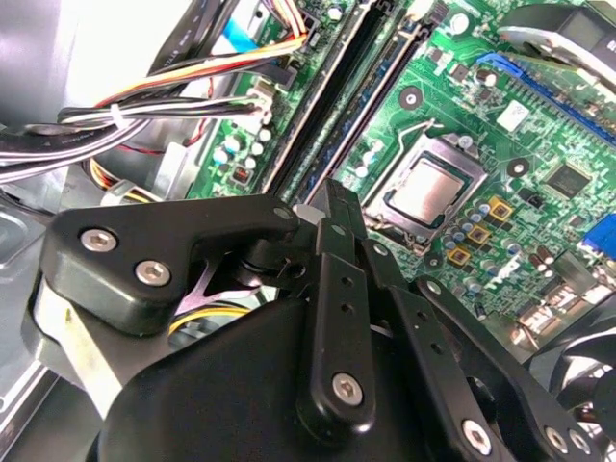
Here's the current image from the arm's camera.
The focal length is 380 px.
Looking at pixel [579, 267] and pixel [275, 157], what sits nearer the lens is pixel [275, 157].
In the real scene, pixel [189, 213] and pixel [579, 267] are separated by 24.2 cm, point to point.
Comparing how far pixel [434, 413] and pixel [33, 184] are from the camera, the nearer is pixel [434, 413].
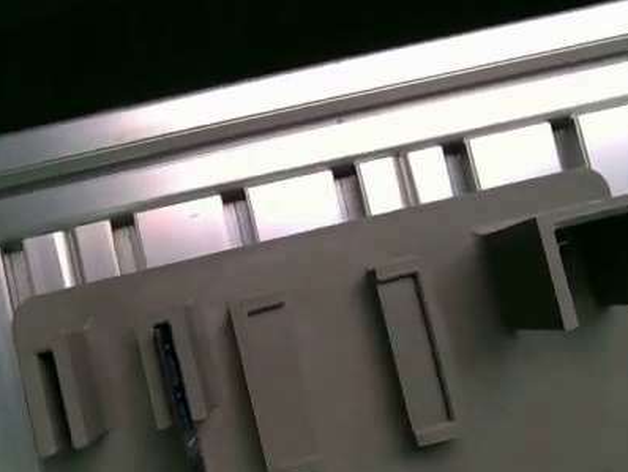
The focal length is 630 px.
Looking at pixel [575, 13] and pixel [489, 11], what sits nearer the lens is pixel [575, 13].
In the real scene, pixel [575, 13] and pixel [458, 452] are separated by 16.0 cm, point to point.
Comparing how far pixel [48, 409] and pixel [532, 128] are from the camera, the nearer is pixel [48, 409].
